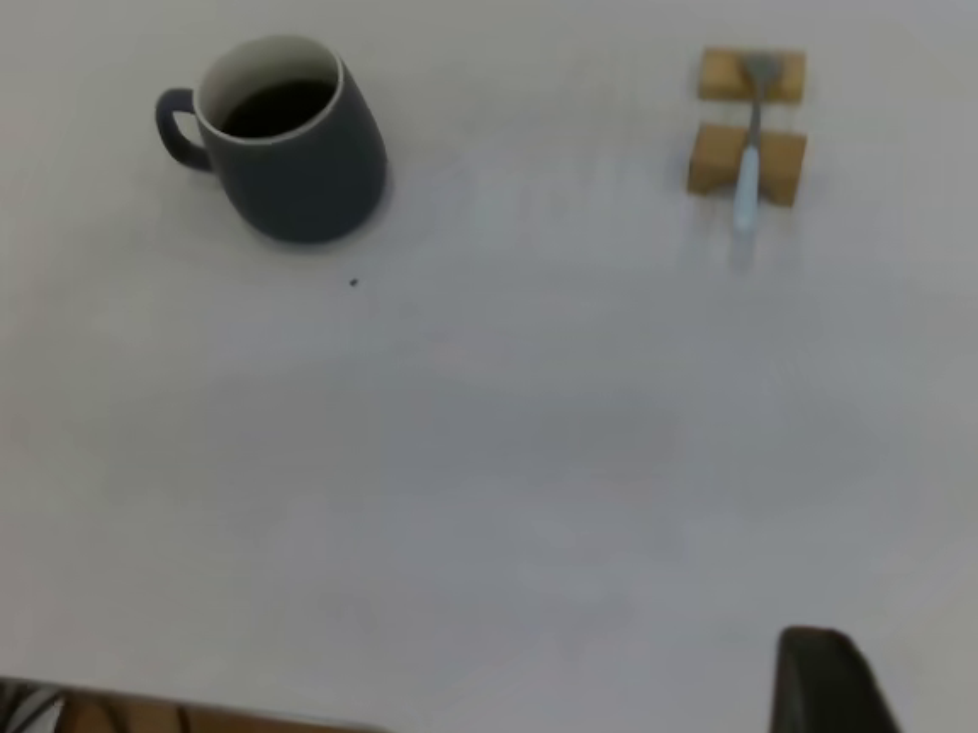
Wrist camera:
Query: Filling the blank in 'the wooden block at (719, 145) is to the ___ of the cup', which word makes it false, left or right? Return JSON.
Result: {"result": "left"}
Query: Measuring x from the photo's centre, increasing to the left, is the pale blue handle's horizontal error positive or negative? Return JSON.
Result: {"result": "negative"}
Query: Suppose each object is pasted where the other one was. Is the cup now to the right or left of the pale blue handle? Return JSON.
Result: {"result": "right"}
